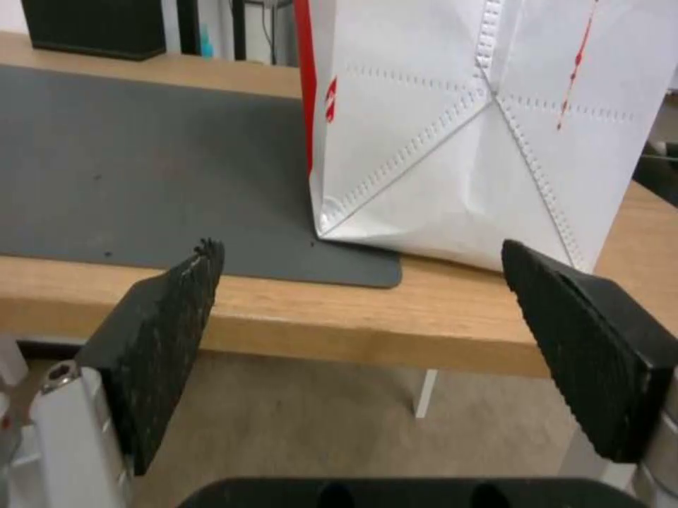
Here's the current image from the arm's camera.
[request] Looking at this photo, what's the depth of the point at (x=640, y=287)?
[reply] 11.9 in
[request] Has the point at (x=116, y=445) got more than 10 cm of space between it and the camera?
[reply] no
